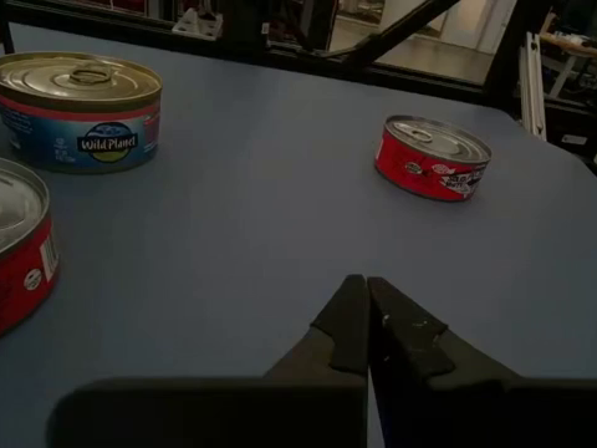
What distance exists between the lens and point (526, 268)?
0.23 m

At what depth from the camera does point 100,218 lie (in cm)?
20.3

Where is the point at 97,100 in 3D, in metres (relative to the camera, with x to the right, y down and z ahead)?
(-0.102, -0.063, 0.214)

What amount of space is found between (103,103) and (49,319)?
11.7 centimetres

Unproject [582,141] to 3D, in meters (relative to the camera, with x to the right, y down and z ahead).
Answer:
(0.452, -0.132, 0.598)

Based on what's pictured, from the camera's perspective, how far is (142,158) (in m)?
0.25

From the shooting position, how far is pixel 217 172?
0.26 meters

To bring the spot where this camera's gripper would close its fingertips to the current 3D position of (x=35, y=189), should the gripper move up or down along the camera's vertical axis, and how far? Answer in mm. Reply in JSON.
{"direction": "up", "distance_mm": 33}

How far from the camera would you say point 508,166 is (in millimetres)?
366

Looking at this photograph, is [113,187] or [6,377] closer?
[6,377]

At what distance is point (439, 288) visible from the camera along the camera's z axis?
201 mm

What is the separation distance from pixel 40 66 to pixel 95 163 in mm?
70

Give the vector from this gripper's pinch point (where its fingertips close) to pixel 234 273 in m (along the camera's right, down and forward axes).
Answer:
(-0.049, 0.002, 0.078)

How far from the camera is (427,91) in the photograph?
1.780 ft

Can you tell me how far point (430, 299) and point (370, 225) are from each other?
0.205 feet

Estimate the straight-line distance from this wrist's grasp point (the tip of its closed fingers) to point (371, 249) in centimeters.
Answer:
11.3

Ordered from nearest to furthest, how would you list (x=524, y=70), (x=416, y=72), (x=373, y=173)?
1. (x=373, y=173)
2. (x=524, y=70)
3. (x=416, y=72)

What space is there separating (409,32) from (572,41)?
5114mm

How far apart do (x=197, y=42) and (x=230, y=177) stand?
30.1 cm

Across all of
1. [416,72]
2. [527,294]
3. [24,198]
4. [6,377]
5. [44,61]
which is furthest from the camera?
[416,72]

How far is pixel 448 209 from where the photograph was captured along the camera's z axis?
0.897 feet

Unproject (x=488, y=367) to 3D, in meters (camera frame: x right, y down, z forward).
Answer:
(0.029, 0.022, 0.058)

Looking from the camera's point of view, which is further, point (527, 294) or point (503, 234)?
point (503, 234)

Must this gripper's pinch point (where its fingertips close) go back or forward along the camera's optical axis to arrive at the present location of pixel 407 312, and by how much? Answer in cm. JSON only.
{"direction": "back", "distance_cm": 2.7}

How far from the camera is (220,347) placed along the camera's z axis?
0.496ft

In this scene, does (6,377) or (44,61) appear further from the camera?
(44,61)

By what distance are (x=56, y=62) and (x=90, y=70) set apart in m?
0.02
